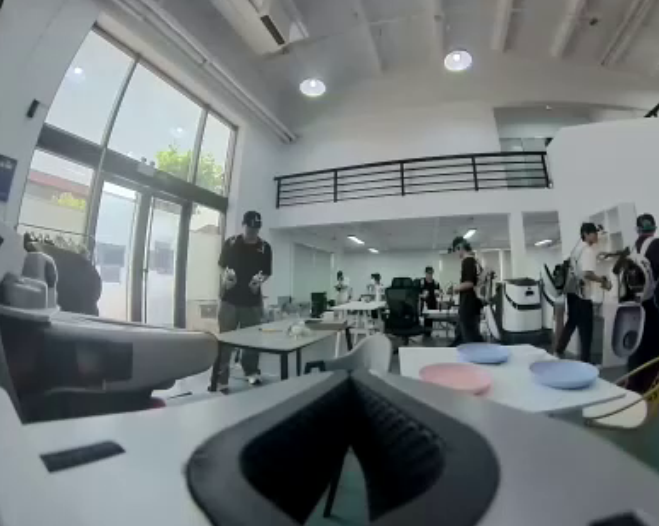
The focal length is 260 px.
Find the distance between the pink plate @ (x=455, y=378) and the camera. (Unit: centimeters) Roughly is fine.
80 cm
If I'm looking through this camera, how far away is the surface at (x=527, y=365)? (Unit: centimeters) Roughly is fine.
80 cm
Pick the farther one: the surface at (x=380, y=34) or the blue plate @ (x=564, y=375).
the surface at (x=380, y=34)
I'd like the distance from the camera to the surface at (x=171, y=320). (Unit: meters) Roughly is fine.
3.79 m
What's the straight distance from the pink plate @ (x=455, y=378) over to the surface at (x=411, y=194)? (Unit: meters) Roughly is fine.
4.44 m
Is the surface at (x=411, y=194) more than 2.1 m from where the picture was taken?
yes
